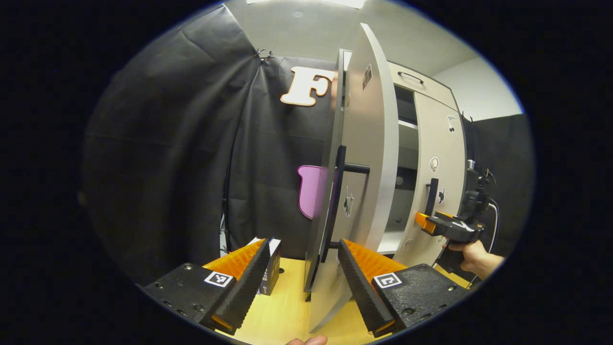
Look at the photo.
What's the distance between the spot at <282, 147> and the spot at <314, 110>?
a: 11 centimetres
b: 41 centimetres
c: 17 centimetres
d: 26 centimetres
d
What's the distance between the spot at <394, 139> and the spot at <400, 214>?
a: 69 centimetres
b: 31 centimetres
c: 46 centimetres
a
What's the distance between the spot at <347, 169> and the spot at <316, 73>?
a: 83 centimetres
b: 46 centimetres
a
